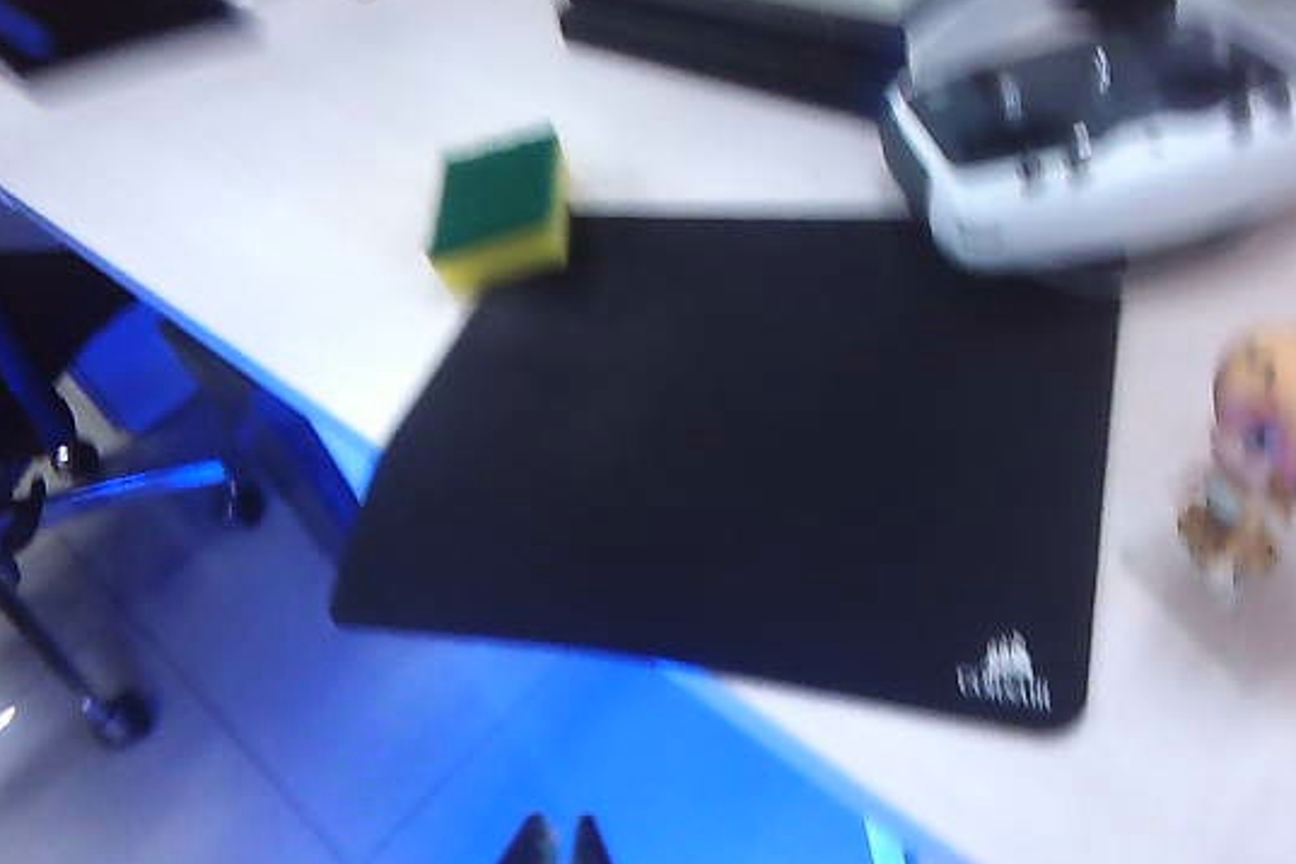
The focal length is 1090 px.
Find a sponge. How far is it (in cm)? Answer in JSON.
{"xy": [505, 228], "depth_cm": 57.5}
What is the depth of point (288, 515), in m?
1.63
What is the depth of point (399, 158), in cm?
72.0
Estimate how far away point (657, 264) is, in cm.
56.9
